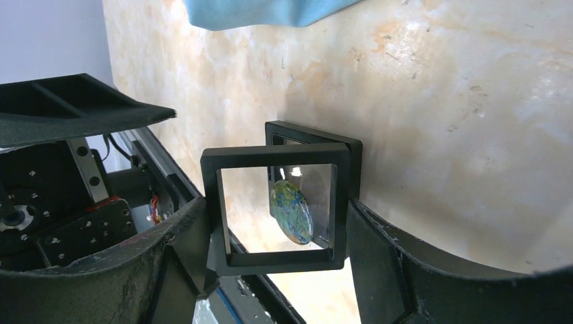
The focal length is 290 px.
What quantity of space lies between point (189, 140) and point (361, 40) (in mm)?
245

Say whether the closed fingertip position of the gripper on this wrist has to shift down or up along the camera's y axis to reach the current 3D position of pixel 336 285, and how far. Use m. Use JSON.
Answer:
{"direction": "down", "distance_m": 0.059}

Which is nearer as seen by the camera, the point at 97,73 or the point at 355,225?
the point at 355,225

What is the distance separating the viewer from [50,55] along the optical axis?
554mm

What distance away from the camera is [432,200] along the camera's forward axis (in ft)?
0.416

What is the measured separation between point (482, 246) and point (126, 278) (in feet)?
0.408

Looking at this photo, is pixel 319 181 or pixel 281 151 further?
pixel 319 181

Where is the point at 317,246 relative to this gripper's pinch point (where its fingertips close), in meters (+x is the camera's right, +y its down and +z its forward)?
(0.022, 0.027, 0.018)

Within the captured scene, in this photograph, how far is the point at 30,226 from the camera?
0.163 metres

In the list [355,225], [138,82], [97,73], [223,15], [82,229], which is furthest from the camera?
[97,73]

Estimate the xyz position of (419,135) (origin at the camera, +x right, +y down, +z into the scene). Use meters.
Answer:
(0.057, -0.012, 0.125)

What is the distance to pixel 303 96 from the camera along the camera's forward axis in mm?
175

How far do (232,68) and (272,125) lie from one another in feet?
0.247

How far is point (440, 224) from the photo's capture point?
0.126 m

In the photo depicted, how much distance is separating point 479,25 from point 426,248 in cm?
7.9

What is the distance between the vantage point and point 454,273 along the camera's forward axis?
0.200 ft

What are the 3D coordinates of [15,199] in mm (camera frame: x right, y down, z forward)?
(-146, 19, 155)

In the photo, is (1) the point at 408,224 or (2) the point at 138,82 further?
(2) the point at 138,82

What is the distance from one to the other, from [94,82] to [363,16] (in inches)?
5.50

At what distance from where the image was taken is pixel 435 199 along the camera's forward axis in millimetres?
126

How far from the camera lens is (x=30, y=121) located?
0.373ft

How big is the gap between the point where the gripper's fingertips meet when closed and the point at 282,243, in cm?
8.8

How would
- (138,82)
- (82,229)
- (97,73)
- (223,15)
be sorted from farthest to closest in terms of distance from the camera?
(97,73) → (138,82) → (82,229) → (223,15)

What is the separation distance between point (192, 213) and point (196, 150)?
218 millimetres

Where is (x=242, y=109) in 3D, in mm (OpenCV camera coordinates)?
(-35, -43, 231)

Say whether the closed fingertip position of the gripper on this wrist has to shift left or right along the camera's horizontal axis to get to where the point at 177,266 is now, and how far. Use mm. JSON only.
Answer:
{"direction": "left", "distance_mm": 31}

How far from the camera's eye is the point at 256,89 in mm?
211
